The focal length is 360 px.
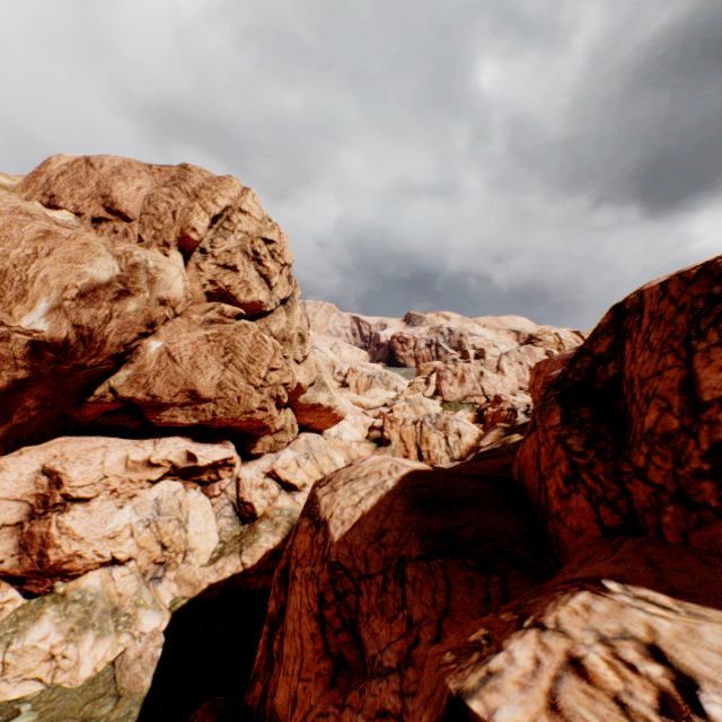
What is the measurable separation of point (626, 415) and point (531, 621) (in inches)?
249

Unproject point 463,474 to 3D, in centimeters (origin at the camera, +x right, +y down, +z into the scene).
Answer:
(469, 521, 1658)

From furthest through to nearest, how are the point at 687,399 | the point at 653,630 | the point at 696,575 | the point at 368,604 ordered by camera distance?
1. the point at 368,604
2. the point at 687,399
3. the point at 696,575
4. the point at 653,630

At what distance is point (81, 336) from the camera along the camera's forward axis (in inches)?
795

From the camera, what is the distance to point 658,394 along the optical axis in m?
7.43

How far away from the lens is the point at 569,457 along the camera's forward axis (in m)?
9.61

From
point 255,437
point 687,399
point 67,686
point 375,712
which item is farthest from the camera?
point 255,437

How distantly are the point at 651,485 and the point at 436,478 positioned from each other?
8.55 meters

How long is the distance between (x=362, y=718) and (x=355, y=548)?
13.7 feet

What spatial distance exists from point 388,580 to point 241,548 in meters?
22.4

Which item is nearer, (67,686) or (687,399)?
(687,399)

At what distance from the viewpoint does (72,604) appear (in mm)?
20953

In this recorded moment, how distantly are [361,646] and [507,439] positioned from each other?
1596 centimetres

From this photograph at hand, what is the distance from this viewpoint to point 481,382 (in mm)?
56781

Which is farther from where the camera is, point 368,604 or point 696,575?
point 368,604

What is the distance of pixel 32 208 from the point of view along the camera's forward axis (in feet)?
67.9

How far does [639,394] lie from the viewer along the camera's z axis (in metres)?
8.41

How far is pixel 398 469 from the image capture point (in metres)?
15.0

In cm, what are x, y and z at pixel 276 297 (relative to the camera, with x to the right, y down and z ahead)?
(-825, -626, 3544)

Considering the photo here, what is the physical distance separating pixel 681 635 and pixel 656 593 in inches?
33.0

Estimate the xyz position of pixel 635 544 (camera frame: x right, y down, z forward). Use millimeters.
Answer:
(5193, 3465, 6824)

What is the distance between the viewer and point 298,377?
35188 mm

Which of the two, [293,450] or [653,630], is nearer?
[653,630]
